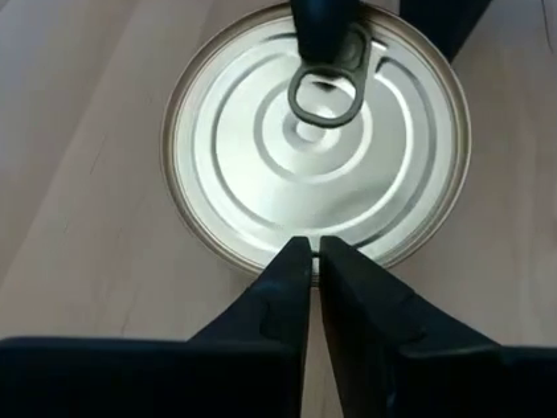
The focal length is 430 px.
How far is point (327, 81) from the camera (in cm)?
11.2
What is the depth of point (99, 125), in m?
0.181
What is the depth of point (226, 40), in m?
0.116
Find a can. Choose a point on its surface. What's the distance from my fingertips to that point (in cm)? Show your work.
Where the fingertips would meet: pixel (302, 259), depth ≈ 11.0 cm
Can: pixel (275, 179), depth ≈ 11.0 cm
Ahead = object depth - fingertip depth = 11.0 - 11.0 = 0.0 cm
Right of the fingertips ≈ -0.7 cm
Down from the fingertips ≈ -2.0 cm
Total distance = √(ahead² + right² + down²) = √(0.0² + (-0.7)² + (-2.0)²) = 2.1 cm
